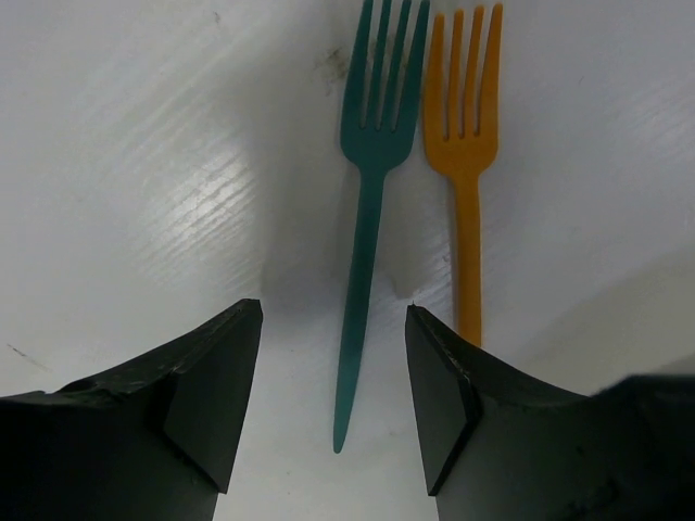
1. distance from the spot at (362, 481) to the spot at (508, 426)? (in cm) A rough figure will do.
18 cm
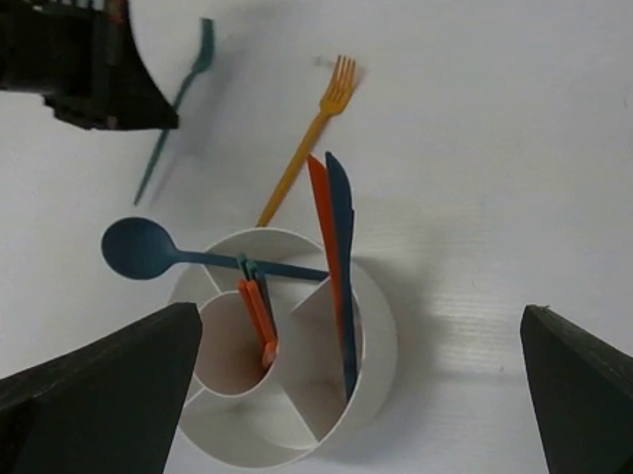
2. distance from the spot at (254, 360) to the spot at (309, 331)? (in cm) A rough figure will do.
5 cm
